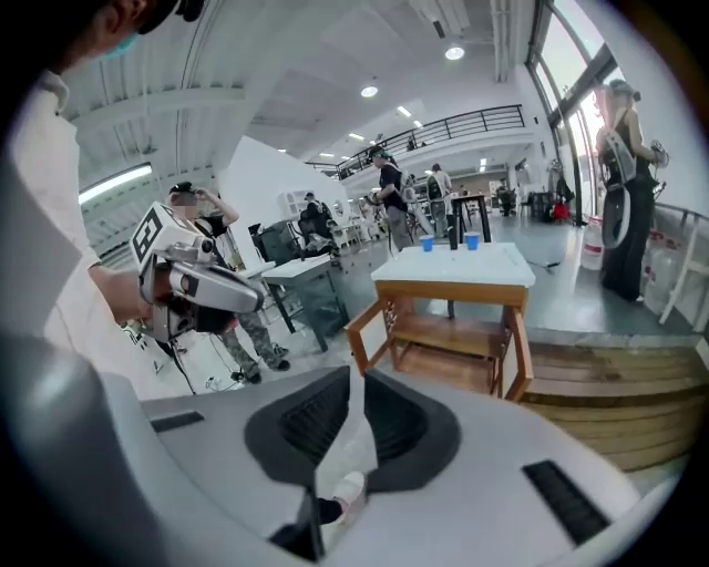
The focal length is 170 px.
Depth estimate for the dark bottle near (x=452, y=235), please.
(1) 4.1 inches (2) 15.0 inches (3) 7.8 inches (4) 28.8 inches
4
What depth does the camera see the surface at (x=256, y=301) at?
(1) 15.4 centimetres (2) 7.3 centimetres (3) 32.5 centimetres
1
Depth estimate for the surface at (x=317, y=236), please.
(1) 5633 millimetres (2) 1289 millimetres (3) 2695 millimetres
3
